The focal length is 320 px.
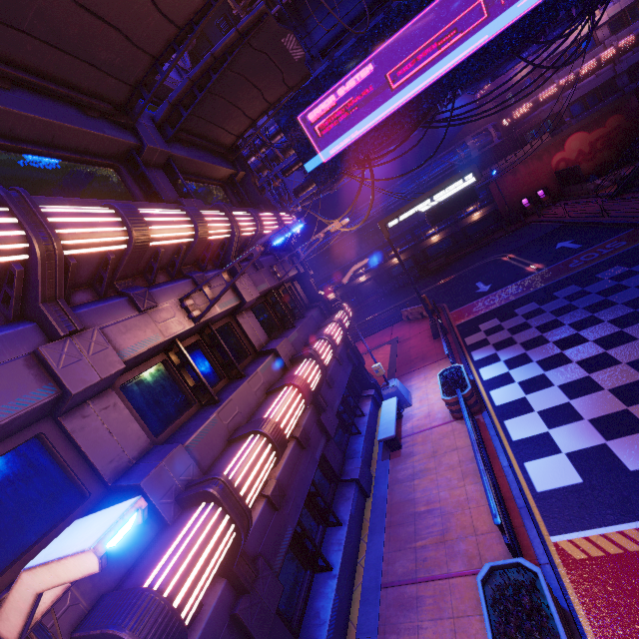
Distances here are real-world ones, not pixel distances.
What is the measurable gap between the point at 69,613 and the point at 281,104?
44.7ft

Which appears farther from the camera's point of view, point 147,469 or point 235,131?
point 235,131

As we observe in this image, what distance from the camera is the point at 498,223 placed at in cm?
3662

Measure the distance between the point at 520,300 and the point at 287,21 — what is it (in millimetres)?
16756

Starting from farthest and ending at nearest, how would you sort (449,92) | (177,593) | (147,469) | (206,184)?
(449,92)
(206,184)
(147,469)
(177,593)

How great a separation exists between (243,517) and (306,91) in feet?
60.1

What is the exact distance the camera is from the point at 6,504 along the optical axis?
3863 mm

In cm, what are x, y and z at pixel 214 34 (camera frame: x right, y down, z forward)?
(-2016, -5456, 6116)

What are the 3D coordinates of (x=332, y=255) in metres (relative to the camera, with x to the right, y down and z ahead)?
(1.95, -9.33, 46.31)

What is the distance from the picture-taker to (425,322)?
70.4 ft

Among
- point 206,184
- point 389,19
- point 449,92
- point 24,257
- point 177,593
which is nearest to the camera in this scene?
point 177,593

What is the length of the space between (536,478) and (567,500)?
826 mm

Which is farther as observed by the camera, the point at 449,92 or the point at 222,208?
the point at 449,92

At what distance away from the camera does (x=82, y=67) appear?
6418 millimetres

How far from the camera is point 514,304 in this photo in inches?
672

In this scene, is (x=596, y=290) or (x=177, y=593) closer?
(x=177, y=593)

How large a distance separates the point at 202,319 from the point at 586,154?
42615mm

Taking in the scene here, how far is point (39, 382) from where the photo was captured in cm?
408

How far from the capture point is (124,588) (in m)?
3.73

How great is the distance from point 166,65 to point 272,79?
4.60 metres

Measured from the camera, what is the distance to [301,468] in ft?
25.5

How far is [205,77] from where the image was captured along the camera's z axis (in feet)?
27.9

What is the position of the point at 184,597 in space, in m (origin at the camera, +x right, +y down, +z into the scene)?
(-1.53, 3.14, 3.61)
